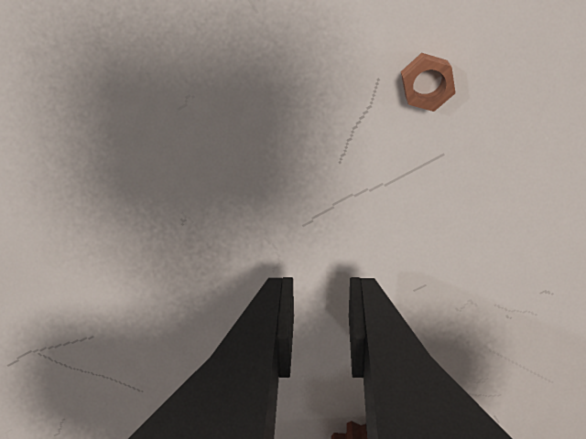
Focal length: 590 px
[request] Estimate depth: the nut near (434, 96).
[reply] 12.0 cm
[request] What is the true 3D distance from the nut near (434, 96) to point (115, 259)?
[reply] 8.4 cm
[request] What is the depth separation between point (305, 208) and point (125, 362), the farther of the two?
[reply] 2.6 cm
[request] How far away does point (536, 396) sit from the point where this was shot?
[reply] 16.5 cm
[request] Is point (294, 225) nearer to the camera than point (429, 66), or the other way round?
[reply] point (429, 66)
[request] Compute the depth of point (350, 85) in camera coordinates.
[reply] 12.2 cm
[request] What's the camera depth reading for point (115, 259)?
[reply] 14.7 cm
